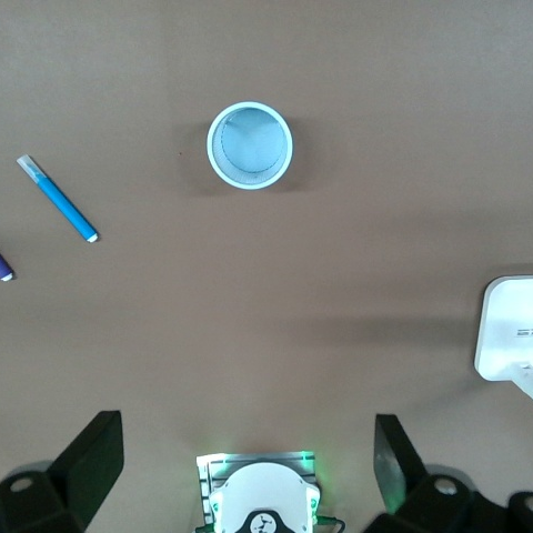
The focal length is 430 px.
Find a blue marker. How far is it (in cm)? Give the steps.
Location: (46, 183)
Opposite edges: (21, 156), (95, 240)
Size in the image = sqrt((95 - 21)^2 + (240 - 156)^2) = 112 px
Physical size: about 13.7 cm
Distance from the camera = focal length * physical size / size in the image = 430 * 13.7 / 112 = 52.6 cm
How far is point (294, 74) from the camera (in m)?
0.519
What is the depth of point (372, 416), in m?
0.694
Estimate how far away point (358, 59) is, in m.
0.515
